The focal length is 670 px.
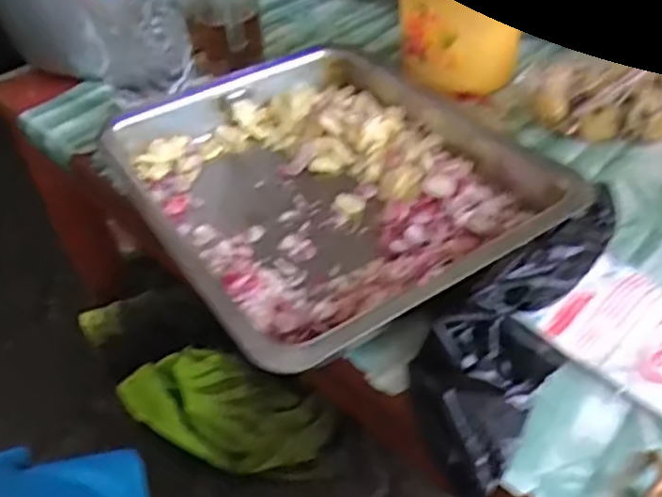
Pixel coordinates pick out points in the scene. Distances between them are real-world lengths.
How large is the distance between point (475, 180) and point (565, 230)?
10.0 centimetres

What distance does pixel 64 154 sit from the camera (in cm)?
63.2

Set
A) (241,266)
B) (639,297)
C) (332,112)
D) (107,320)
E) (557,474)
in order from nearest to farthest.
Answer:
(557,474), (639,297), (241,266), (332,112), (107,320)

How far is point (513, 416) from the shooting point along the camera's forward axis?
0.383 m

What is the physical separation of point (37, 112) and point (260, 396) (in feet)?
1.220

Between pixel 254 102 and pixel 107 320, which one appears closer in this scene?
pixel 254 102

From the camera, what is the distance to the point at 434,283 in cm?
40.3

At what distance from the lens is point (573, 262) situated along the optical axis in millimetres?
419

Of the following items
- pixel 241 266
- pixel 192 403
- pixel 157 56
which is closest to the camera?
pixel 241 266

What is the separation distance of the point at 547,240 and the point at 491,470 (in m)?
0.147

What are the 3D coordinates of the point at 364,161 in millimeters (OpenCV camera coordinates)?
(28, -73, 565)

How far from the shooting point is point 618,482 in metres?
0.359

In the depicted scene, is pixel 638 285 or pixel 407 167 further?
pixel 407 167

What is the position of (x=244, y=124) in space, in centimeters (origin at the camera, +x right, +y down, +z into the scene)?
(-7.9, -11.4, 61.7)

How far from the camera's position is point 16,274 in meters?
1.109

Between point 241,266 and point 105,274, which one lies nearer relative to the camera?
point 241,266

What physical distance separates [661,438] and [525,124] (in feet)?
1.014

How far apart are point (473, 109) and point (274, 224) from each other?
0.222m

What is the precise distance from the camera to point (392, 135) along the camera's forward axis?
0.578 m

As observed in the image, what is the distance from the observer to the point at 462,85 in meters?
0.623

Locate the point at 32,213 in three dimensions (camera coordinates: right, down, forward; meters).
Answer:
(-0.481, -0.056, 1.082)

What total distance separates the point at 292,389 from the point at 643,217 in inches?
15.68

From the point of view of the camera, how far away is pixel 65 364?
949 mm
